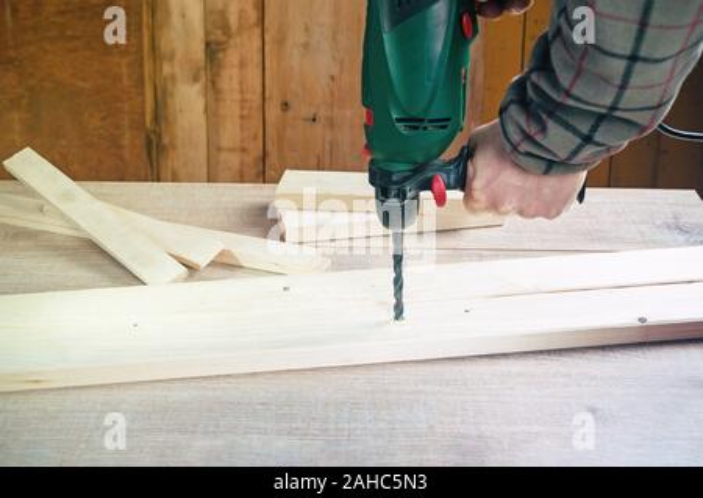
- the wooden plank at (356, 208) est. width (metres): 0.08
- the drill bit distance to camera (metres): 1.55
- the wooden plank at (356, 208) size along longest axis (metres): 0.27
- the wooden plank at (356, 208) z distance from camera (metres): 1.83
